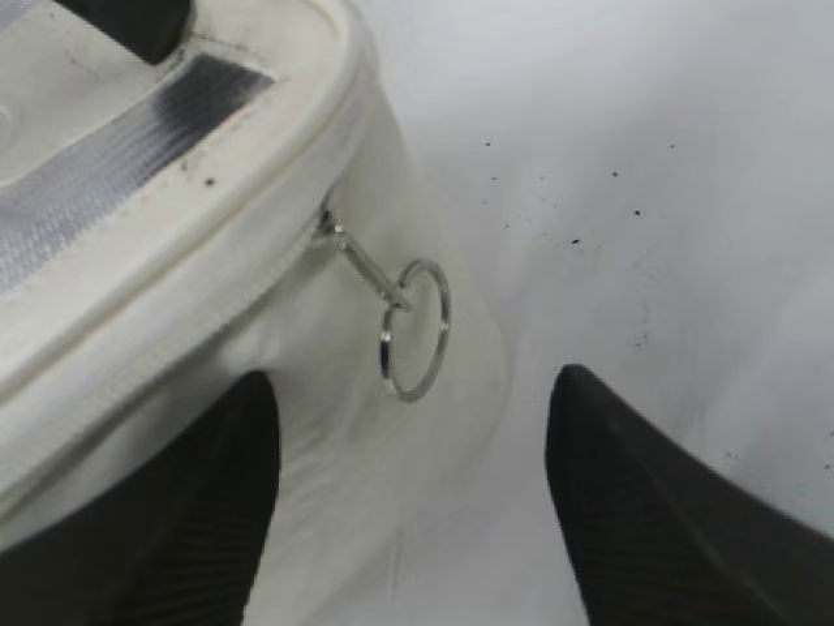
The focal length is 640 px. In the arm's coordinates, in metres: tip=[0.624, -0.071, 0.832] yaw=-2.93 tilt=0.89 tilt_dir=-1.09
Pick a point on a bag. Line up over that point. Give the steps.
Bag: pixel (146, 299)
Where the gripper would land: (473, 465)
Offset right in the image ≈ -0.026 m
Offset up in the image ≈ 0.011 m
Image right, in the arm's axes = (cos(yaw), sin(yaw)) = (cos(-2.93), sin(-2.93)) = (-0.978, -0.210)
Image up, in the arm's axes = (-sin(yaw), cos(yaw)) = (0.210, -0.978)
Move = offset right × image right + offset up × image up = -0.026 × (-0.978, -0.210) + 0.011 × (0.210, -0.978) = (0.028, -0.005) m
Goal = tip + move = (0.624, -0.071) + (0.028, -0.005) = (0.652, -0.076) m
Length of the move = √(0.028² + (-0.005)²) = 0.028 m
Lined up to begin with (within 0.02 m)? 0.028 ≥ 0.02, so no
